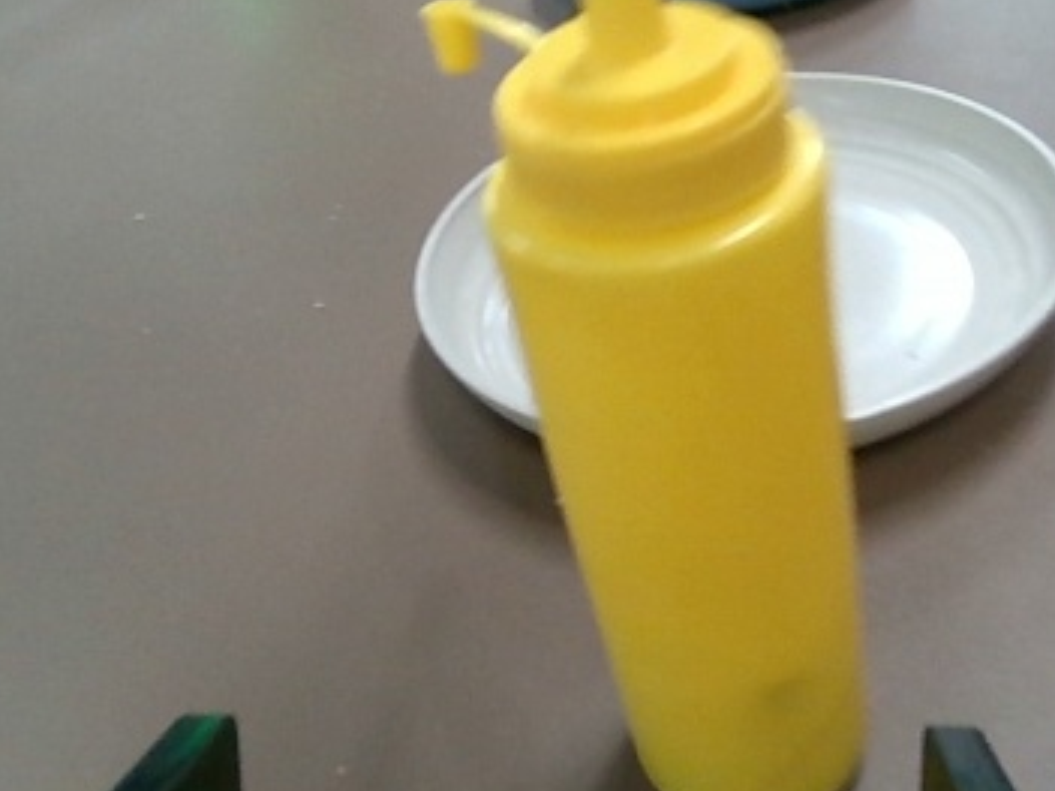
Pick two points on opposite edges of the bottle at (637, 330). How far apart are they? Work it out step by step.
True span: about 4.3 cm
Edges: (528, 360), (830, 278)
Apparent span = sqrt((830 - 528)^2 + (360 - 278)^2) = 313 px
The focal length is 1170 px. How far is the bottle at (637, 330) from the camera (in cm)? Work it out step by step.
Depth = focal length * true span / apparent span = 1170 * 4.3 / 313 = 16.1 cm
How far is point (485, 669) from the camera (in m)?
0.262
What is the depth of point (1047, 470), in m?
0.287
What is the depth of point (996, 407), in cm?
30.8
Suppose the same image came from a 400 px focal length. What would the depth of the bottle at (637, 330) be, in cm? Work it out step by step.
Depth = focal length * true span / apparent span = 400 * 4.3 / 313 = 5.5 cm
